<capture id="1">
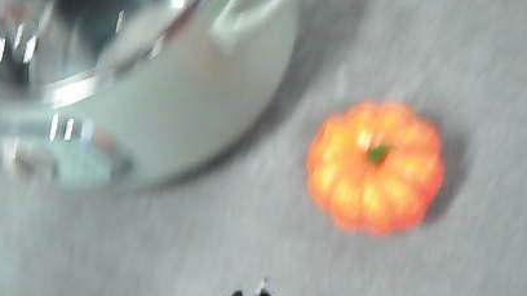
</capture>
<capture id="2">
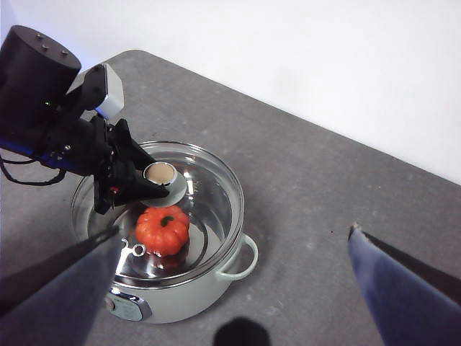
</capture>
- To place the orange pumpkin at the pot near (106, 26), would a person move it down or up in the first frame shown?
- up
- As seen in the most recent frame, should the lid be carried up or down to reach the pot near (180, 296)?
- down
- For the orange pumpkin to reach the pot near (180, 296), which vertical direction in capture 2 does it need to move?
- down
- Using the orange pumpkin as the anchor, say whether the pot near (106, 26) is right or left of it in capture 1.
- left
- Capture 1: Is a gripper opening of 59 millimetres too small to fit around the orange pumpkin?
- yes
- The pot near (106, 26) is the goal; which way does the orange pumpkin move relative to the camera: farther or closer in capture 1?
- farther
